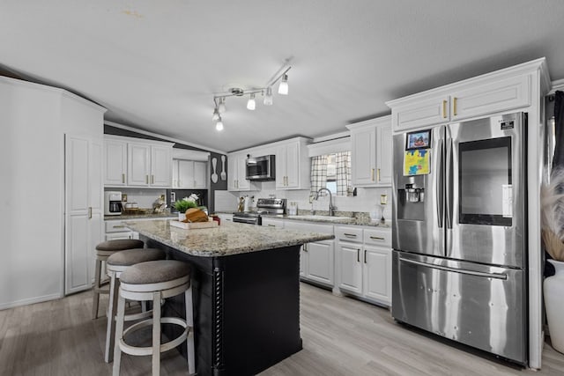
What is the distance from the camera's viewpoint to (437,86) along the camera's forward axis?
273 cm

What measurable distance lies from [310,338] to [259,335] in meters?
0.66

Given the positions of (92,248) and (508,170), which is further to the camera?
(92,248)

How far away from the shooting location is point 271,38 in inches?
84.8

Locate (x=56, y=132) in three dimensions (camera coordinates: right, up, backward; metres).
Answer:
(-2.67, 0.66, -3.36)

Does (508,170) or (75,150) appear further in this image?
(75,150)

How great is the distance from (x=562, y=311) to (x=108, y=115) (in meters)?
5.91

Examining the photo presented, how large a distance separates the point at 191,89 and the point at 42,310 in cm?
288

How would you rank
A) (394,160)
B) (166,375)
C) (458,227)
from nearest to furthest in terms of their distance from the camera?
1. (166,375)
2. (458,227)
3. (394,160)

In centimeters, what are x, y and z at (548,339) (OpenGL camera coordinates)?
(228, -130, -242)

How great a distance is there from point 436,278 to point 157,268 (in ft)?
7.18

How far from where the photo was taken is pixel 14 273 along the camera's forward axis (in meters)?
3.12

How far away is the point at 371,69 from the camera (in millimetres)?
2514

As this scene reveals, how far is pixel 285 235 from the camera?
2057 mm

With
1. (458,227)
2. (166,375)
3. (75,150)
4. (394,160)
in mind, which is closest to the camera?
(166,375)

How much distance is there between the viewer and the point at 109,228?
4.32 metres

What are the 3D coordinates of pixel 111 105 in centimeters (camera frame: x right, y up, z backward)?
(-242, 118, -403)

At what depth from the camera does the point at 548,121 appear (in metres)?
2.61

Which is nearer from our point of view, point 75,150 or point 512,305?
point 512,305

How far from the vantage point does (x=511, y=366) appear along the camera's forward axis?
2.04 meters

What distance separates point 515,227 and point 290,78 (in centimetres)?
225

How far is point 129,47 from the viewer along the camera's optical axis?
98.4 inches

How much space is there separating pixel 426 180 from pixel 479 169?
389 millimetres
